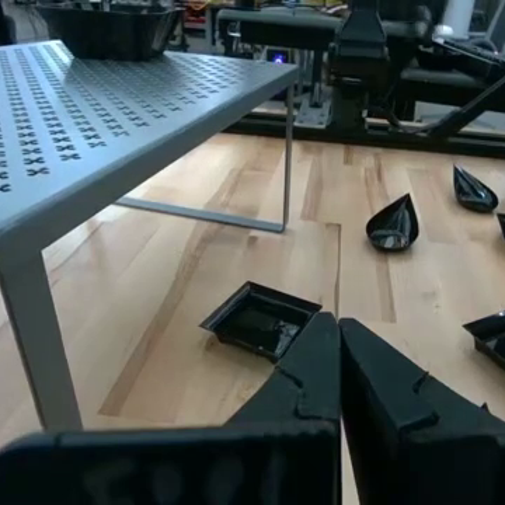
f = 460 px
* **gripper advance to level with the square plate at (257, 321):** 192 mm
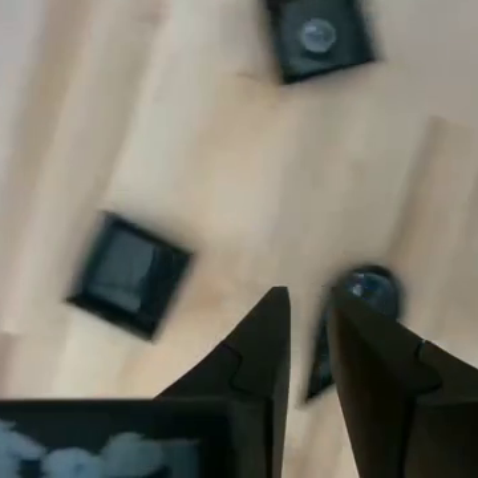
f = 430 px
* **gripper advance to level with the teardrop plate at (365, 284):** 153 mm
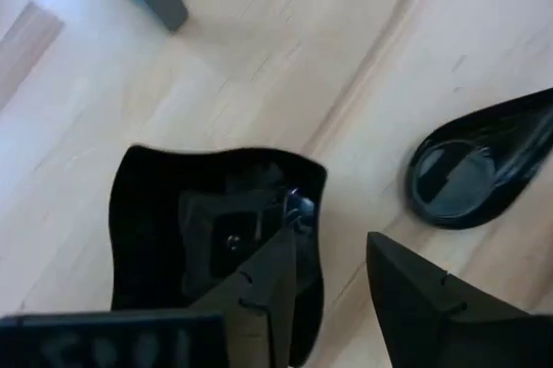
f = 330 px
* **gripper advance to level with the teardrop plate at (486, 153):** 67 mm
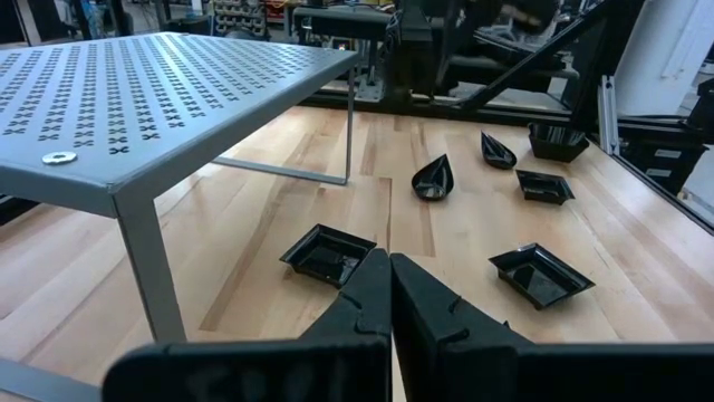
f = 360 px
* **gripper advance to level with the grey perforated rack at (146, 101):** 106 mm
